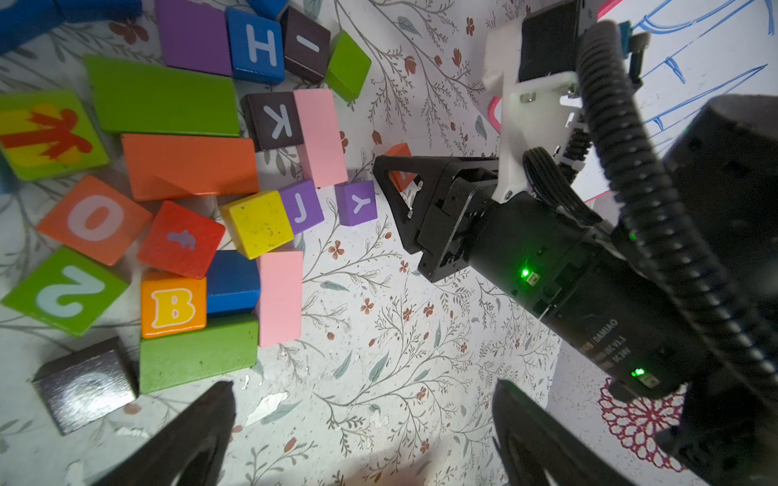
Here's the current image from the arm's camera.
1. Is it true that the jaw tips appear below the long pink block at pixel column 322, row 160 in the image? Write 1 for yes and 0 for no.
1
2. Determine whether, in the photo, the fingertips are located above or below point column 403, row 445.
above
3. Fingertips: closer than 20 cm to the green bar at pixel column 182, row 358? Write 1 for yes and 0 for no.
1
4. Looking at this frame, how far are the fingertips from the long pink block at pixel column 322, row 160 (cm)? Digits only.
14.3
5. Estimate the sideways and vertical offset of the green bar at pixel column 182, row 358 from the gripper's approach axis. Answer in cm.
left by 10.4 / down by 3.5
